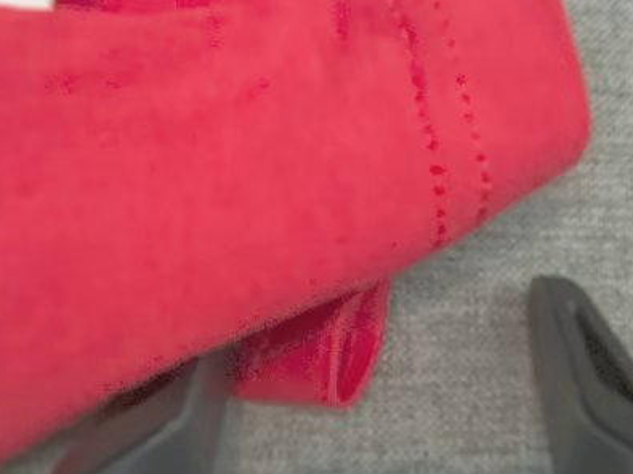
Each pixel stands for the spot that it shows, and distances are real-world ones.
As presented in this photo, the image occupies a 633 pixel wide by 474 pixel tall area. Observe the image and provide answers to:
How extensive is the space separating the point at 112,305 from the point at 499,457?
0.051 meters

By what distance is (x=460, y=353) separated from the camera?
100 mm

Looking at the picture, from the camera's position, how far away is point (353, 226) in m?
0.084

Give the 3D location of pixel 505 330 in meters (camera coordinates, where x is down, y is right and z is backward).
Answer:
(0.012, 0.024, -0.101)

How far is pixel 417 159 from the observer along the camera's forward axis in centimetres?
8.5

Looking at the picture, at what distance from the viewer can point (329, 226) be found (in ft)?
0.276

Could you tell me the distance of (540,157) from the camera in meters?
0.087

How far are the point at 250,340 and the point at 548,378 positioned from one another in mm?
36

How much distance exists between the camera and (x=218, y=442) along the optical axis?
99mm

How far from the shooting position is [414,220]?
85 mm

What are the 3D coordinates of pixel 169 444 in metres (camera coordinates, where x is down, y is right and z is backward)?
(0.021, -0.015, -0.081)

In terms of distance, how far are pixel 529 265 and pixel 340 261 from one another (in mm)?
31

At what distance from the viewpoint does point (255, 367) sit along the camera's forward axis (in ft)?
0.317

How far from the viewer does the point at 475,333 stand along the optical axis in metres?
0.101

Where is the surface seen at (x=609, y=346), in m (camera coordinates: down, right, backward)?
(0.013, 0.034, -0.089)
